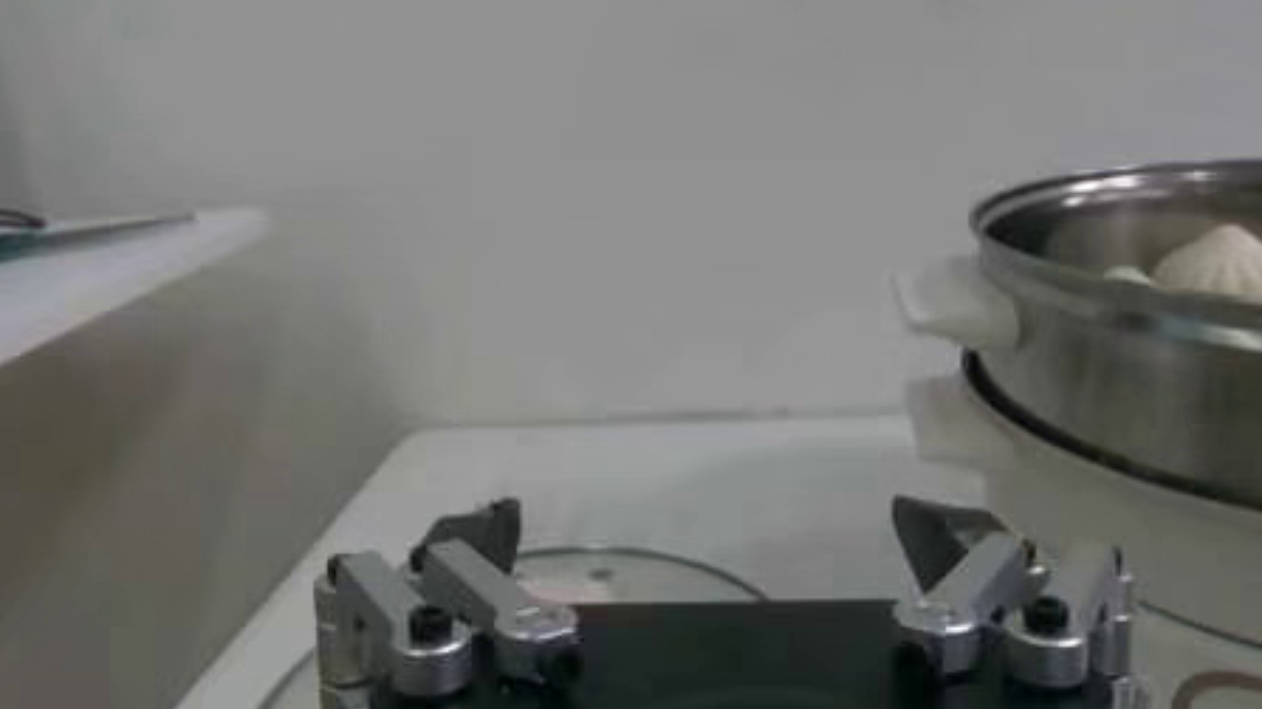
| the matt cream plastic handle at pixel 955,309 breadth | 4 cm |
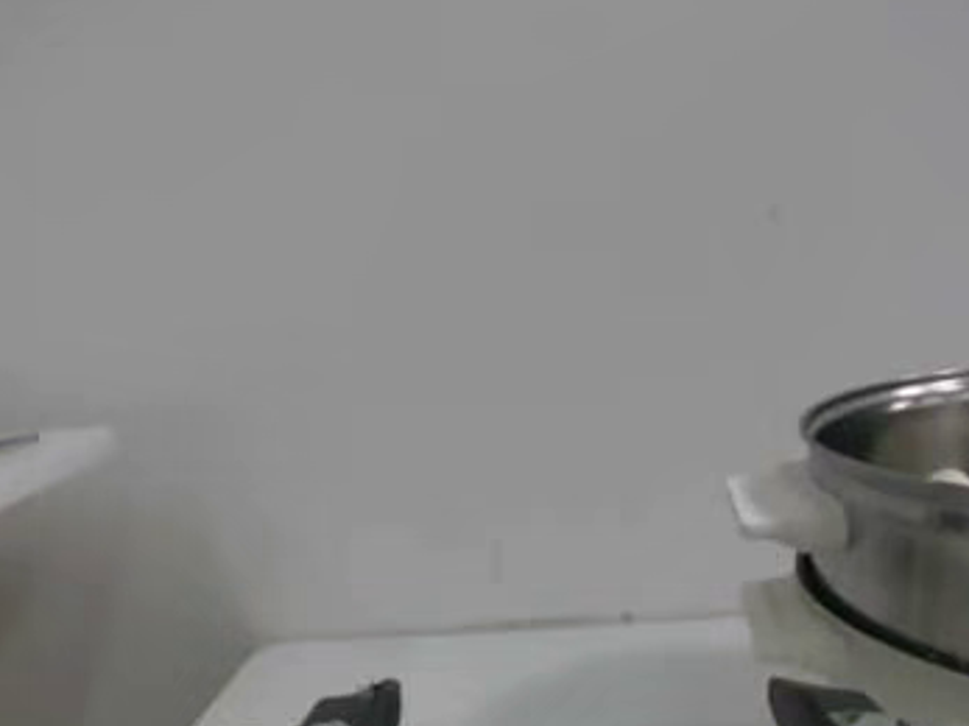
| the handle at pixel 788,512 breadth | 4 cm |
